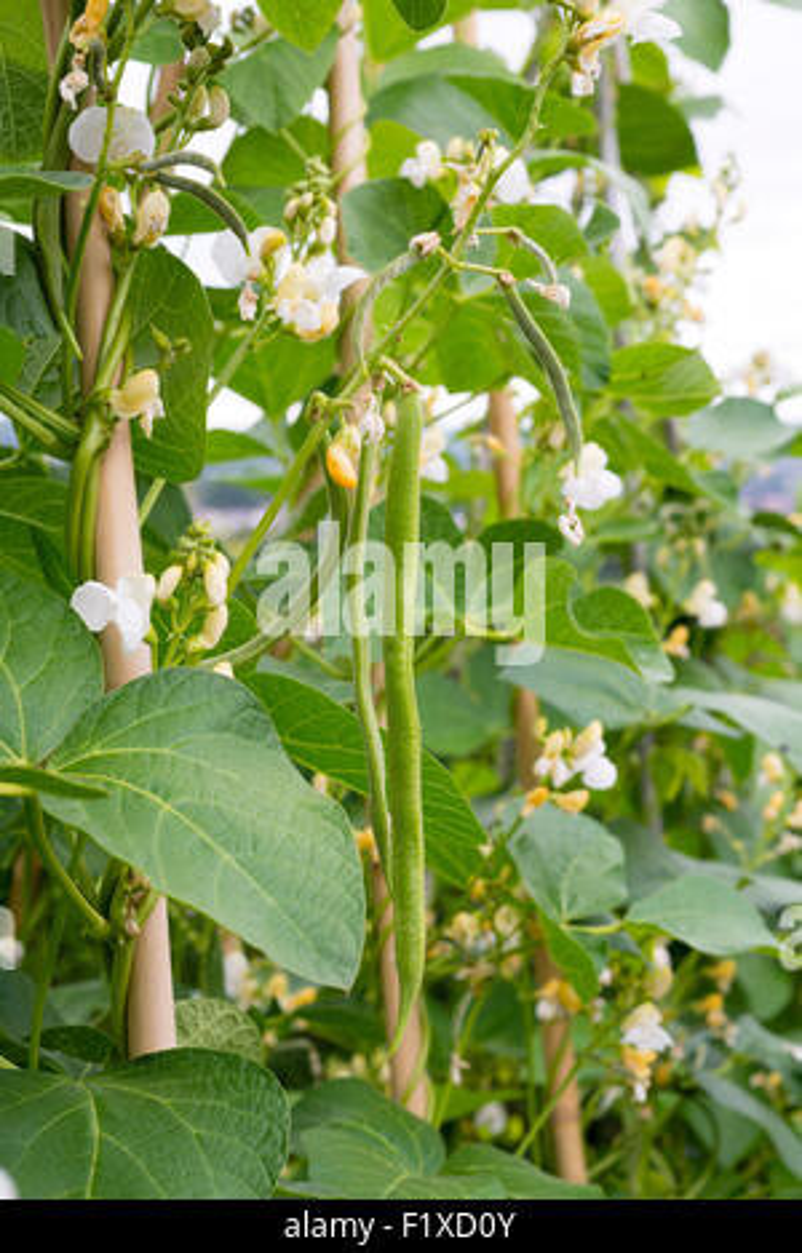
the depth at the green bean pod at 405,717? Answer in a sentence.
The distance from the camera to the green bean pod at 405,717 is 26.9 inches.
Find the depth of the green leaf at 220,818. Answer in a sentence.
The green leaf at 220,818 is at a depth of 24.5 inches.
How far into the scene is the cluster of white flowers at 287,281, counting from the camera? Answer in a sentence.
The cluster of white flowers at 287,281 sits 27.9 inches from the camera.
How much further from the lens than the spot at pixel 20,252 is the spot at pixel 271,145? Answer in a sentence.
Along the optical axis, the spot at pixel 271,145 is offset behind the spot at pixel 20,252 by 10.1 inches.
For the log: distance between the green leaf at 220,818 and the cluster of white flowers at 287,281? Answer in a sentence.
Going straight from the green leaf at 220,818 to the cluster of white flowers at 287,281 covers 8.2 inches.
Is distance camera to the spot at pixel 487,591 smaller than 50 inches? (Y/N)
Y
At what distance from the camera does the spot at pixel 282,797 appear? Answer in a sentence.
The z-distance from the camera to the spot at pixel 282,797 is 25.2 inches.
